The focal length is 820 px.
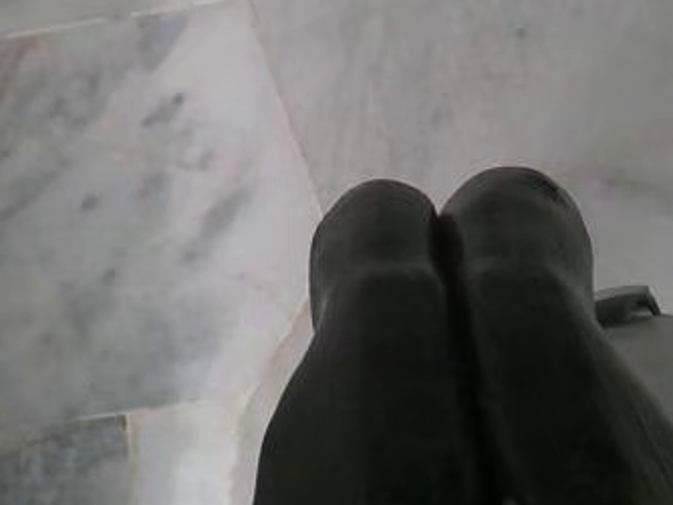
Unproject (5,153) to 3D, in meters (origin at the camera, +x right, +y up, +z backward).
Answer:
(-0.268, 0.080, -0.668)

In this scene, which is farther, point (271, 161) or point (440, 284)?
point (271, 161)

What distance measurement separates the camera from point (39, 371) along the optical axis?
675 mm

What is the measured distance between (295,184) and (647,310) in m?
0.424

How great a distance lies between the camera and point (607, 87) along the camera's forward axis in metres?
0.620

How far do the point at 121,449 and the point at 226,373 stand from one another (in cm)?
10.5

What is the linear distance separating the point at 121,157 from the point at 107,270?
3.58 inches

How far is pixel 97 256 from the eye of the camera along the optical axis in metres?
0.664

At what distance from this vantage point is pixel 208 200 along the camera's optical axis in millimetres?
653

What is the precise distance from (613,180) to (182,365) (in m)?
0.370

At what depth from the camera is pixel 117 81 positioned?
0.655 metres

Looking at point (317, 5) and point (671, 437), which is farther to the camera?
point (317, 5)

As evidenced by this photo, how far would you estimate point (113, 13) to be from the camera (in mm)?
651

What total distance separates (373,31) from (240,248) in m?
0.202

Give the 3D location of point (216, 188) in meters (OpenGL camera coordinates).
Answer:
(-0.095, 0.052, -0.652)

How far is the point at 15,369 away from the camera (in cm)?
67.7

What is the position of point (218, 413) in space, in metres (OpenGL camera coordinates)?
(-0.093, -0.127, -0.662)

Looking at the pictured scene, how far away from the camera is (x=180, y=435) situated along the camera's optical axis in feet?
2.187

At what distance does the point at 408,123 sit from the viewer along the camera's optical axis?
63.7 cm

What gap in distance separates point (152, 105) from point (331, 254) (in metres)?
0.592
